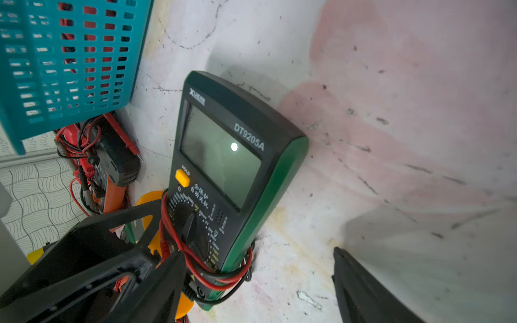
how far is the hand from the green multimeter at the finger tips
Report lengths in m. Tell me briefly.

I'd put it at 0.056 metres.

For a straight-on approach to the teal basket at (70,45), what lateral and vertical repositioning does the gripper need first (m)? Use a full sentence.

The offset is 0.145 metres to the left and 0.099 metres up.

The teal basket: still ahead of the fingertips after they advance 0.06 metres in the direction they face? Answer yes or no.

Yes

